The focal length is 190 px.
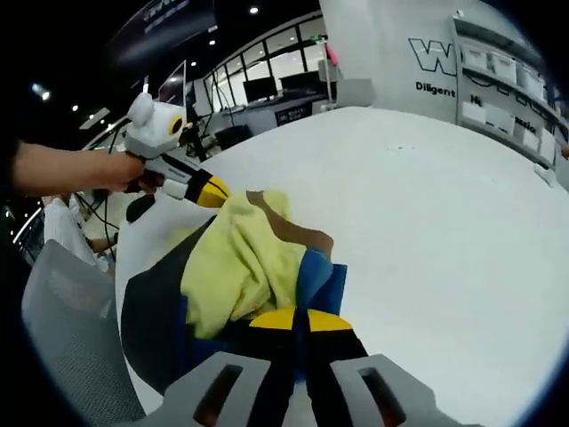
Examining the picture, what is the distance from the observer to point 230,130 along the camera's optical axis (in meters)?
2.285

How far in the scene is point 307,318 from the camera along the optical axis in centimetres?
9.5

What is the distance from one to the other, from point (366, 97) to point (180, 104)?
6.879 feet

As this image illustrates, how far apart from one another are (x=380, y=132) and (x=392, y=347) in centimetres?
53.2

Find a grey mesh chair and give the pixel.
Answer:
[71,329]

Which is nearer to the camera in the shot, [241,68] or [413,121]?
[413,121]

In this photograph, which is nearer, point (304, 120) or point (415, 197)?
point (415, 197)

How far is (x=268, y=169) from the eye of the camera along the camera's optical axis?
1.188ft

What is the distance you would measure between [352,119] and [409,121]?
0.238 metres

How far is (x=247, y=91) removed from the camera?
2231mm

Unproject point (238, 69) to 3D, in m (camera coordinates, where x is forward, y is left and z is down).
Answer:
(3.872, 1.604, -4.371)

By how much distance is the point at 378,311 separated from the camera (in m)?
0.126

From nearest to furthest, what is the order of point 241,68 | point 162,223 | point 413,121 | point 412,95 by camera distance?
1. point 162,223
2. point 413,121
3. point 412,95
4. point 241,68

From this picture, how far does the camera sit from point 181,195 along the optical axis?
0.205 metres

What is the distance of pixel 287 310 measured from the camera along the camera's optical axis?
3.99 inches

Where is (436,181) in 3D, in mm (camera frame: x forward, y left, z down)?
(240, -235, -68)

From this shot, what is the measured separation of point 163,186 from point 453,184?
0.431 m

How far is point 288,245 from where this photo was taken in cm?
14.2
